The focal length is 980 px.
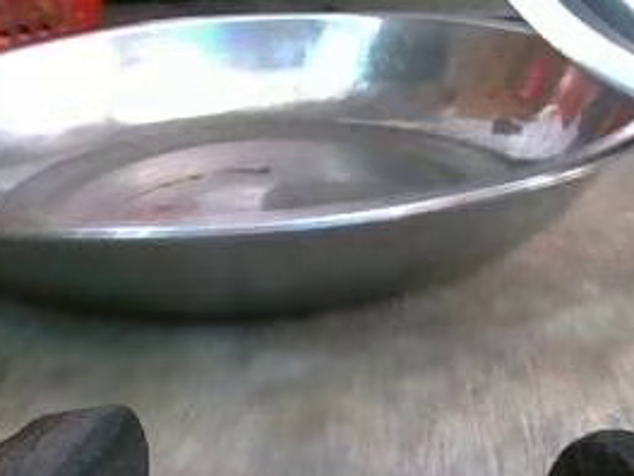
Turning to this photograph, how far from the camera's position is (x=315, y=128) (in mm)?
289

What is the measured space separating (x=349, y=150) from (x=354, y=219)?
11.9 cm

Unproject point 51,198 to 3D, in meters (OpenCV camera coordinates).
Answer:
(-0.068, -0.010, 0.247)

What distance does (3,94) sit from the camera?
0.264 metres

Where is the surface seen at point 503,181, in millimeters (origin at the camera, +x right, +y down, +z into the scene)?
(31, -9, 167)

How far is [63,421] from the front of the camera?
3.90 inches

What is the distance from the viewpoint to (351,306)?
0.186m

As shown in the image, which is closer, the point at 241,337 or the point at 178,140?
the point at 241,337

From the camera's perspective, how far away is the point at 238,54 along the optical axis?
0.994ft

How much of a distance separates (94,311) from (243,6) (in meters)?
0.356

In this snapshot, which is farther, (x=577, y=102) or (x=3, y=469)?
(x=577, y=102)

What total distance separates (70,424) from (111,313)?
0.290 feet

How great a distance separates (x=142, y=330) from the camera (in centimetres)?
18.1

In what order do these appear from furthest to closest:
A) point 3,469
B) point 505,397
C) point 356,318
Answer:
point 356,318 > point 505,397 > point 3,469

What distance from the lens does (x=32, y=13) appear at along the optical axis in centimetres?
42.9

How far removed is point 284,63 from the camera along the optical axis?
0.303 m

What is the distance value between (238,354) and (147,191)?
91mm

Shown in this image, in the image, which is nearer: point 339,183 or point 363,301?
point 363,301

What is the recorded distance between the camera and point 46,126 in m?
0.272

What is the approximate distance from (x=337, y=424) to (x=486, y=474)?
2.5 cm

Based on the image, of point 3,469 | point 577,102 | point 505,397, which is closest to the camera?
point 3,469

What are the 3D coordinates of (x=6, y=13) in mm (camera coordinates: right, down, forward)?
(-133, -94, 423)
